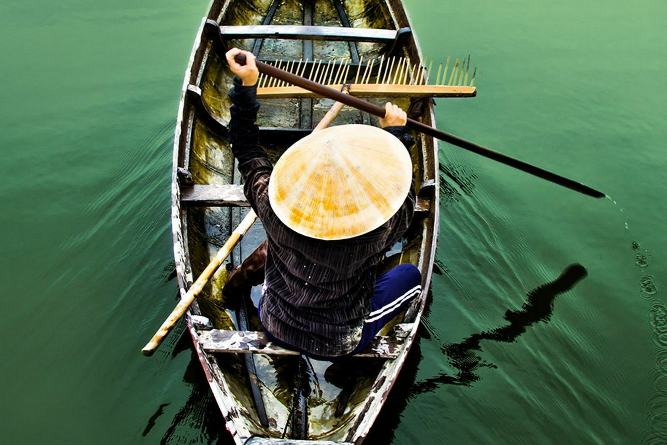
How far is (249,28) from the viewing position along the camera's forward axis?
541cm

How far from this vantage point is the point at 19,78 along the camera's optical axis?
6672 mm

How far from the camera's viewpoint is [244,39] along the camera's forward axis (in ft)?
19.5

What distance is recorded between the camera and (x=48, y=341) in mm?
4082

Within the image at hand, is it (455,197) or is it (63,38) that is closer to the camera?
(455,197)

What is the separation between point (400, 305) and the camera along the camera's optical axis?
306cm

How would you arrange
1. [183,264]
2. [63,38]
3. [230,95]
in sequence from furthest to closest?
[63,38], [183,264], [230,95]

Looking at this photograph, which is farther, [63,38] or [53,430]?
[63,38]

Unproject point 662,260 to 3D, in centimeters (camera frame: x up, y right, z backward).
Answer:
(-37, 320, -498)

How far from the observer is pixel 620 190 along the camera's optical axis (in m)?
5.68

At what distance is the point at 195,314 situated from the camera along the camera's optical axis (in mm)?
3178

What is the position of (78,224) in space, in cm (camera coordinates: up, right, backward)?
(-2, -251, -504)

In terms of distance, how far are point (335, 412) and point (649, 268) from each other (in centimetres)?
360

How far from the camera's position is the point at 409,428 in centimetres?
371

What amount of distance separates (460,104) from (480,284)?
2937 mm

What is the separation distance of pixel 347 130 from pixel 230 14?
469 cm

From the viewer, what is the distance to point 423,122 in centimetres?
473

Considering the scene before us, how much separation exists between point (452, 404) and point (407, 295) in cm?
129

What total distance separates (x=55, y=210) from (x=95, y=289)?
1251 millimetres

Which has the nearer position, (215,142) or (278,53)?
(215,142)

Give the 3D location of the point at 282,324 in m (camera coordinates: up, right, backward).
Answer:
(-0.53, -0.27, -2.66)

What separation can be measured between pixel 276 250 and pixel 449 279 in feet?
9.00

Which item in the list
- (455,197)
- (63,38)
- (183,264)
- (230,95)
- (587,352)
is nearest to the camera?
(230,95)
